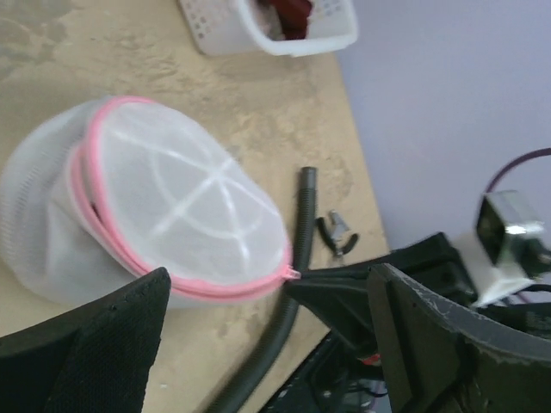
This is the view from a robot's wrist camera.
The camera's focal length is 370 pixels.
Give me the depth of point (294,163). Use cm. 53.3
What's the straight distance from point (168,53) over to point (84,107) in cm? 18.0
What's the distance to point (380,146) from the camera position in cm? 71.9
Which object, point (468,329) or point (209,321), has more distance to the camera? point (209,321)
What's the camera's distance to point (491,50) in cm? 57.3
